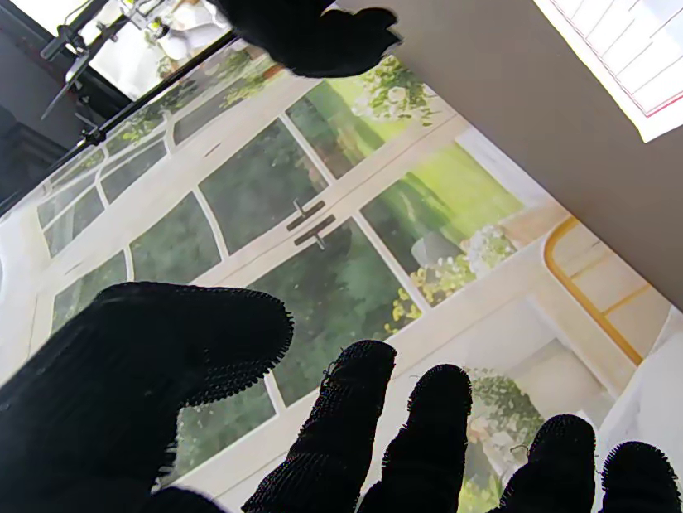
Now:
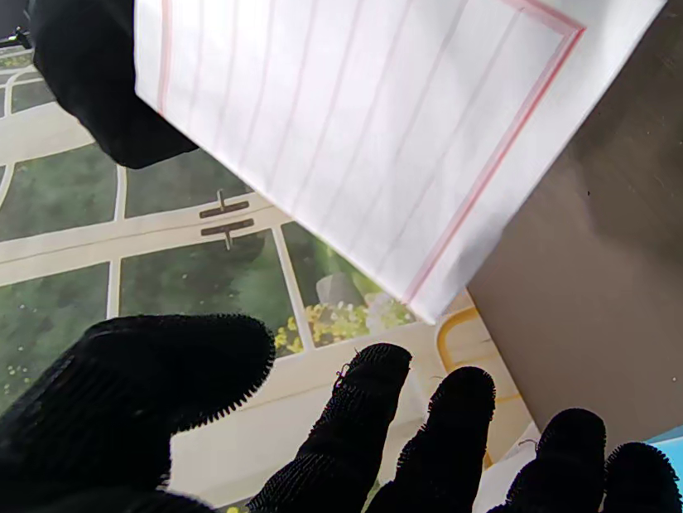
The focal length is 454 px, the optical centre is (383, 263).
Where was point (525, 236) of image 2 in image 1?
[599, 127]
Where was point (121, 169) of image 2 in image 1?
[209, 215]
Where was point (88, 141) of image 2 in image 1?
[174, 202]
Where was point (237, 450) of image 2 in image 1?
[398, 417]
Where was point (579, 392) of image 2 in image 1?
out of view
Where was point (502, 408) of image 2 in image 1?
[635, 303]
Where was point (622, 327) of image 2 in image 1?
out of view
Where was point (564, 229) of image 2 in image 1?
hidden
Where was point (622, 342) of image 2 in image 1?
out of view
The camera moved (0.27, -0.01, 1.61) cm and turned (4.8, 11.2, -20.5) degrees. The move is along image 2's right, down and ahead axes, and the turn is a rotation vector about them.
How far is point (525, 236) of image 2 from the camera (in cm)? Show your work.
Match in image 1: (599, 127)
Lens distortion: small
Without the rotation = (599, 127) rotated by (-4.8, -11.2, 20.5) degrees = (521, 237)
Parallax in x = 521 − 525 = -4 px, too small to triangulate
Depth ≈ 37.3 cm
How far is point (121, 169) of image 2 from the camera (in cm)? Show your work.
Match in image 1: (209, 215)
Lens distortion: small
Without the rotation = (209, 215) rotated by (-4.8, -11.2, 20.5) degrees = (127, 170)
Parallax in x = 127 − 121 = 6 px, too small to triangulate
Depth ≈ 68.7 cm
